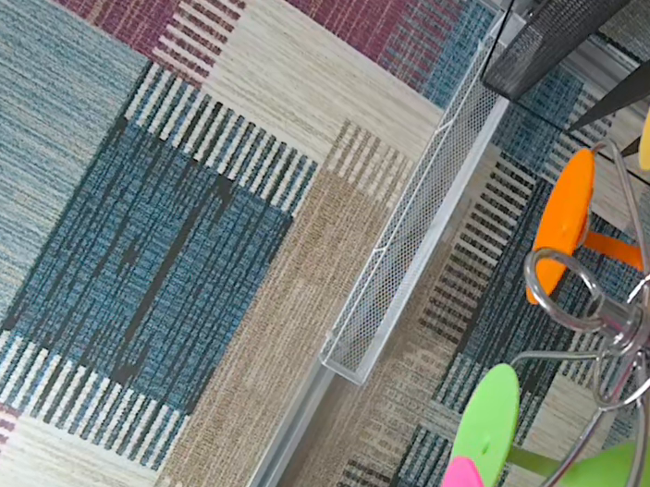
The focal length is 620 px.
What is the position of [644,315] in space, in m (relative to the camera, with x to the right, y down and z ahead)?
(0.109, 0.022, 0.195)

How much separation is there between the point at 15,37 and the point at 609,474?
2.552 feet

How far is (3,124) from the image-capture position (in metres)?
0.82

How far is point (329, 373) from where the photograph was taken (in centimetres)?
77.5

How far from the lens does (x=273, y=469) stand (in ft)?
2.54

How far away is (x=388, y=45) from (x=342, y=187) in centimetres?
18.0

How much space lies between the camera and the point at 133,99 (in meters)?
0.82

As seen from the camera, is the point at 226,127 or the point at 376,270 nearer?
the point at 376,270

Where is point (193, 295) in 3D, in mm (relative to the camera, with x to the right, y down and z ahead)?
(-144, 62, 810)

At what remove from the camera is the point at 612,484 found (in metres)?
0.27

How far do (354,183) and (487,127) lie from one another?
0.18m

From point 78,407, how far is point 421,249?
0.43 m

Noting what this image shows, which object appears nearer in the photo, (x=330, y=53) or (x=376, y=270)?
(x=376, y=270)

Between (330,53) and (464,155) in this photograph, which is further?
(330,53)

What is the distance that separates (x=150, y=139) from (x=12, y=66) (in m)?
0.15

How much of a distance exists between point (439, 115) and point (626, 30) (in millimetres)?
252

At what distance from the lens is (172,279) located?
2.660 ft

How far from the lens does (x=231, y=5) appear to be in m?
0.83

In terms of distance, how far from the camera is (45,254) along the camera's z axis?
81.0 cm

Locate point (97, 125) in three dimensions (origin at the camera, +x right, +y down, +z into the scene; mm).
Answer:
(-239, -118, 821)

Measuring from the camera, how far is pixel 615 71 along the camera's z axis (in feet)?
2.56
